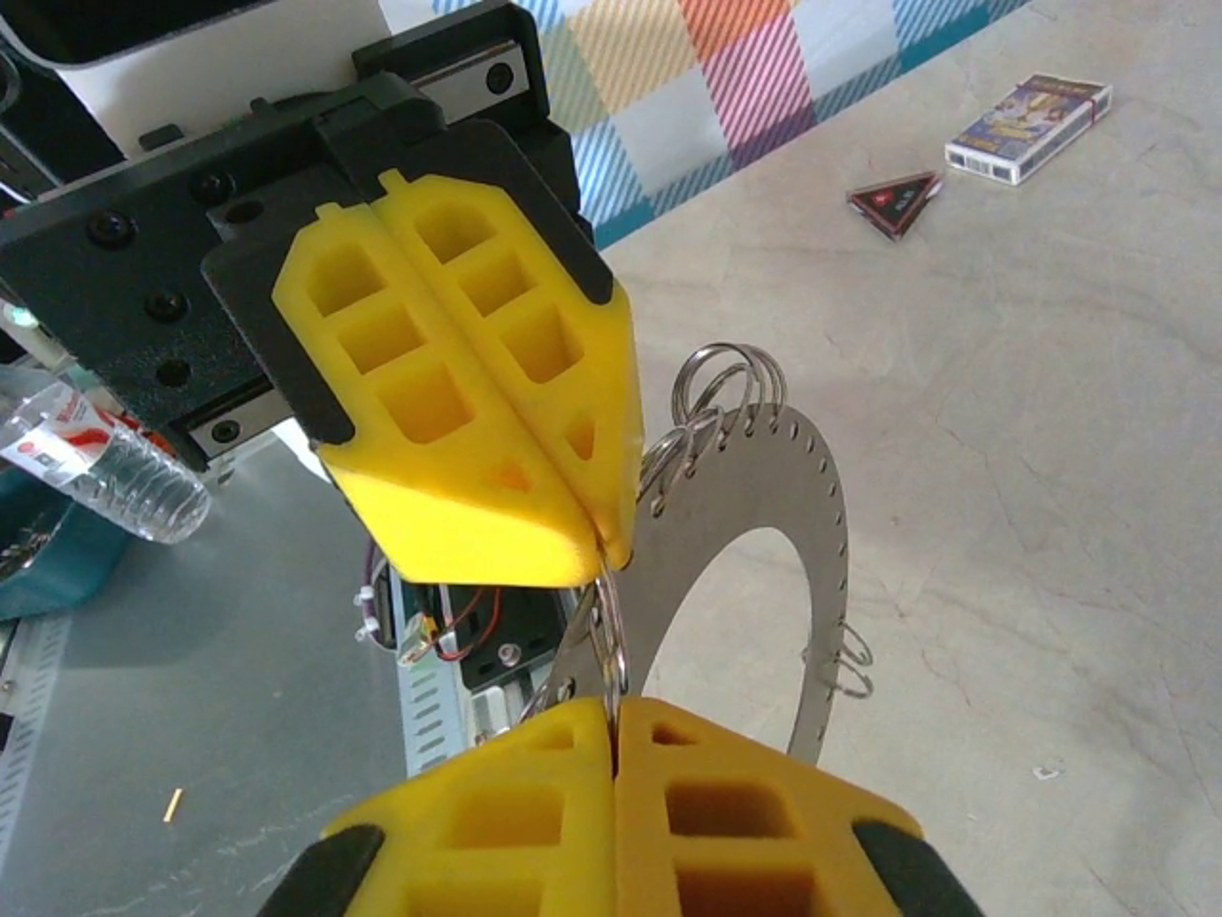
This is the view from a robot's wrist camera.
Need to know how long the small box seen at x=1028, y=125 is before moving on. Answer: approx. 0.093m
